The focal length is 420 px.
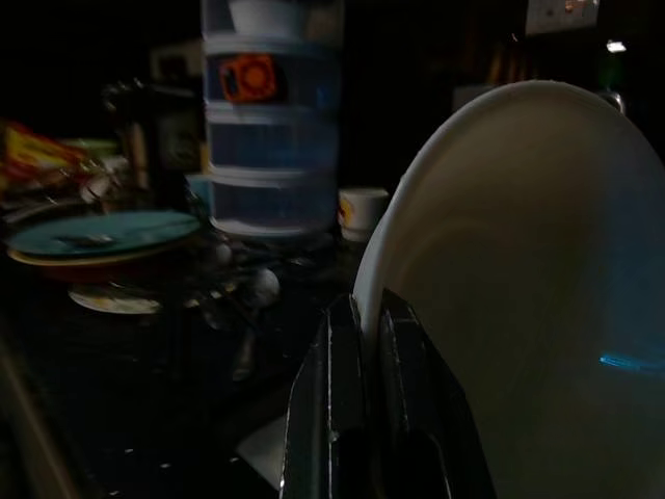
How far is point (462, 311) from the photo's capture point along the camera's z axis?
145mm

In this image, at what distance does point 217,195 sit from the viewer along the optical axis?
0.77 meters

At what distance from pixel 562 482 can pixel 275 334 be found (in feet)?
0.89

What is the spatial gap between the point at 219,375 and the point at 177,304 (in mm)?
136

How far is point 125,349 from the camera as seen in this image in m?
0.34

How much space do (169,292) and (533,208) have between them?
0.39 m

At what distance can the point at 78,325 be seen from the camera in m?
0.39

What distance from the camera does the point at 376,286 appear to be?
0.09 m

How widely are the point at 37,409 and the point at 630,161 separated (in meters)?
0.35

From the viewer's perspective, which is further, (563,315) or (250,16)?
(250,16)

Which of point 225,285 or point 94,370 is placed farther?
point 225,285

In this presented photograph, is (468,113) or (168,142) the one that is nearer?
(468,113)

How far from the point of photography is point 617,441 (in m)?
0.14

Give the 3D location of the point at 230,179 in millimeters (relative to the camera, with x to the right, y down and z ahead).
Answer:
(-176, -105, 728)

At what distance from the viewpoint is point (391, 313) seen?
8.4 cm

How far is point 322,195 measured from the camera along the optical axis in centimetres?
76.1

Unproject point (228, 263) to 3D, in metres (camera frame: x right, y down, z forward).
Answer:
(-0.131, 0.030, 0.532)

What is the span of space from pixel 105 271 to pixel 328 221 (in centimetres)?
40.2

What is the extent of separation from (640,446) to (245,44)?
709mm

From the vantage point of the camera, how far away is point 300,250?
65.1cm

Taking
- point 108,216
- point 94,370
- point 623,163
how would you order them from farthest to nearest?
point 108,216 > point 94,370 > point 623,163

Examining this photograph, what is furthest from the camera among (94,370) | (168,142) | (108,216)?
(168,142)

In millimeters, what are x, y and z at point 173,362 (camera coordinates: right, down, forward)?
(-124, 96, 326)
